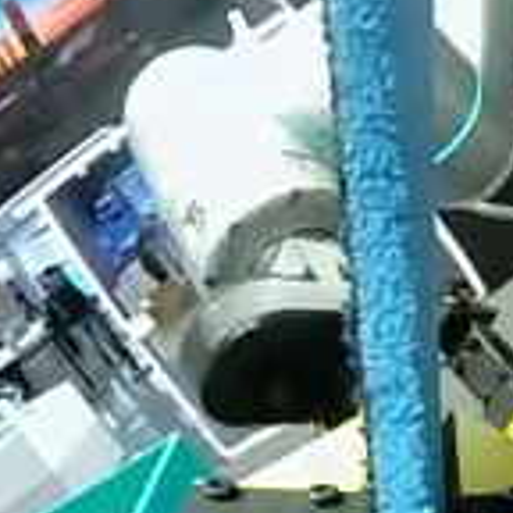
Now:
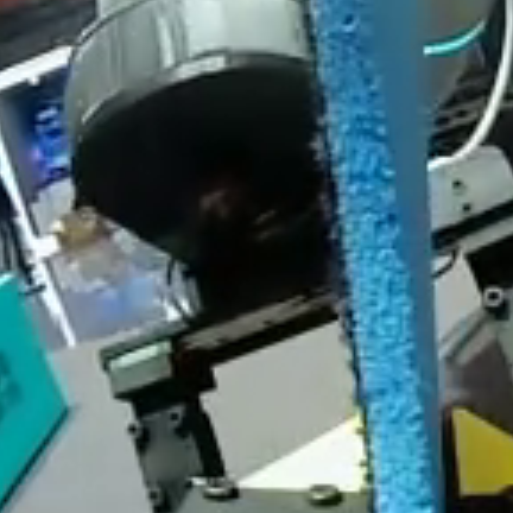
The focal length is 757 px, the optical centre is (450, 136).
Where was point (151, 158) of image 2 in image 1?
moved
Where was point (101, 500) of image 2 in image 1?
out of view
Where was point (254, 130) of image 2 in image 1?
hidden
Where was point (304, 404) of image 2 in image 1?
hidden
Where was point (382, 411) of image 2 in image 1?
on the gripper
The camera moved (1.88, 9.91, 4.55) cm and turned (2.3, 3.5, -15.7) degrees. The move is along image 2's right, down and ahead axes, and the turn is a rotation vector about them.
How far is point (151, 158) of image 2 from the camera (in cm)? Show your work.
In image 1: it moved, so can't triangulate
Estimated depth ≈ 16.1 cm
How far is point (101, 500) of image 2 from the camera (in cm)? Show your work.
In image 1: out of view, so can't triangulate
Estimated depth ≈ 42.7 cm
